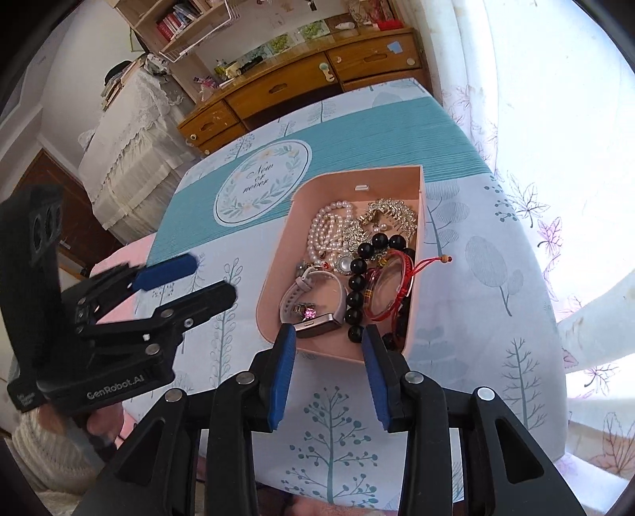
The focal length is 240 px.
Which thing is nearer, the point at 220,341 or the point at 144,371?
the point at 144,371

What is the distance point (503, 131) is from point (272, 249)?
406 millimetres

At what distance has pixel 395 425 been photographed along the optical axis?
6.4 centimetres

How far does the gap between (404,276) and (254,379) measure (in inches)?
4.71

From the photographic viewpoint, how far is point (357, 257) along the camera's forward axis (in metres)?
0.23

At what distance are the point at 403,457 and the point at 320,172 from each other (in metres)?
0.35

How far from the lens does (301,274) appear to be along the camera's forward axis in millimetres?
240

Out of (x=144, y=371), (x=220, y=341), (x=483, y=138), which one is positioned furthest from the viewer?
(x=483, y=138)

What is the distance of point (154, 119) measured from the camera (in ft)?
2.97

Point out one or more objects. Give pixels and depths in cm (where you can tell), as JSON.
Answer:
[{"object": "wooden dresser", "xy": [317, 79], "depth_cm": 75.2}, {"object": "dark wooden door", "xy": [67, 214]}, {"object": "bookshelf", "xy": [174, 24]}, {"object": "pale curtain", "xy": [556, 118]}]

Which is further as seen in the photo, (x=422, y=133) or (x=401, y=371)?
(x=422, y=133)

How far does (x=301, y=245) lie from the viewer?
258 millimetres

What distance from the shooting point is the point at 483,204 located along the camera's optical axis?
0.21 m

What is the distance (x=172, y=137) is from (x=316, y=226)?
4.426 feet

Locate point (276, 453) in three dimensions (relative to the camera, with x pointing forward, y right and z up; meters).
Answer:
(0.178, -0.048, -0.169)

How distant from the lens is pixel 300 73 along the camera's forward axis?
0.73 meters

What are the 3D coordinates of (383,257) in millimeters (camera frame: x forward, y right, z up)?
(210, 49, 13)

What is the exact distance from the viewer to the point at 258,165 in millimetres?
416
